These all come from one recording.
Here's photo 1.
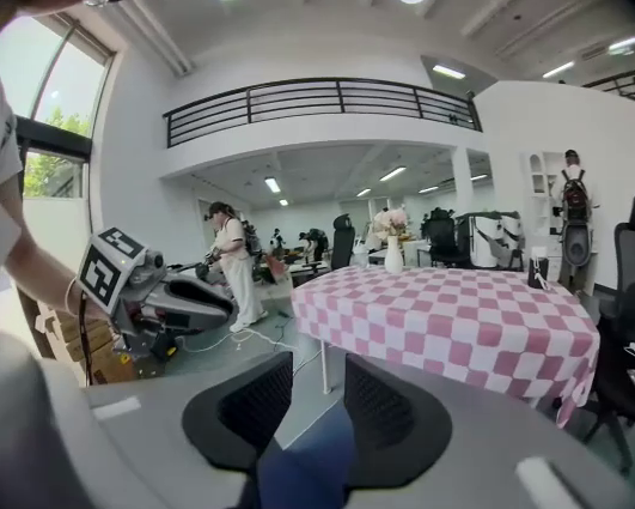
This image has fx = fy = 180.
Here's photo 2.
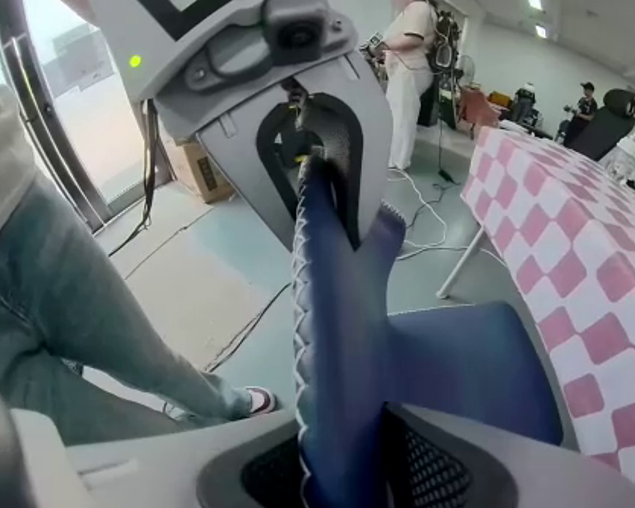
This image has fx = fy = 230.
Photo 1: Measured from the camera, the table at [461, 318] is 1.4 ft away.
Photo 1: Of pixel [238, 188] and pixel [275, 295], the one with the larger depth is pixel [238, 188].
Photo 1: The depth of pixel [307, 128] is 8.1 ft.
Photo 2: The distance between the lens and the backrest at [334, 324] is 0.3 ft.
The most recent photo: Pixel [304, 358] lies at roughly 0.3 ft from the camera.
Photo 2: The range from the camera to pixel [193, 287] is 3.9 ft.
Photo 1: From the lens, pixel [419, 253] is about 10.9 ft away.
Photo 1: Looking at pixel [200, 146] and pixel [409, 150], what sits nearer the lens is pixel [200, 146].
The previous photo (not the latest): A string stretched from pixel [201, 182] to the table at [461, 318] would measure 16.7 ft.
